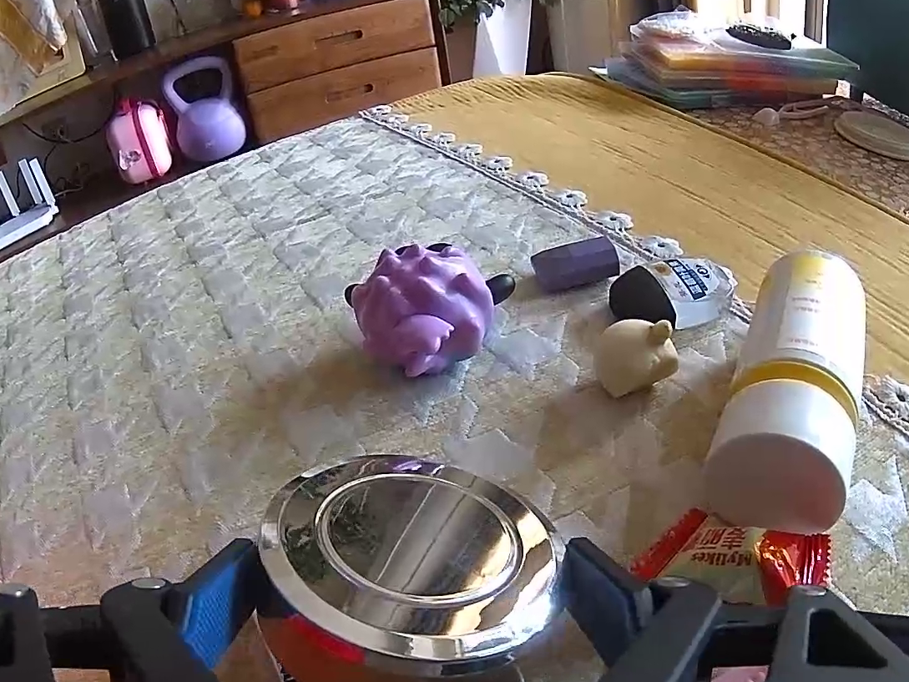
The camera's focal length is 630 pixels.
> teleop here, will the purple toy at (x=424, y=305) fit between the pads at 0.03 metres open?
no
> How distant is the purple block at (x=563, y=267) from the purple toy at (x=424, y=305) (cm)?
It's about 8.2 centimetres.
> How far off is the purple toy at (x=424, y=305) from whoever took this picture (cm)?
Somewhere near 21.4 centimetres.
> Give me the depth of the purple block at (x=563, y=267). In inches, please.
Depth: 10.3 inches.
